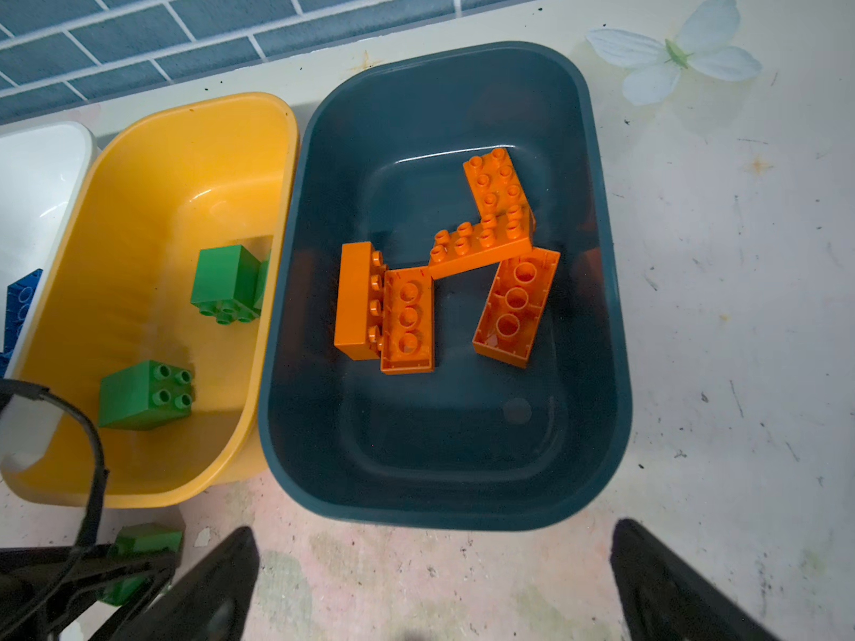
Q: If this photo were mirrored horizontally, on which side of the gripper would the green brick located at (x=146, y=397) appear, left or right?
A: Right
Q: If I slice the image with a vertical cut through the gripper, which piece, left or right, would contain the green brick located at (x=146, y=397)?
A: Left
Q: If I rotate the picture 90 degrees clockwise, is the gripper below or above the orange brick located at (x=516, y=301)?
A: Above
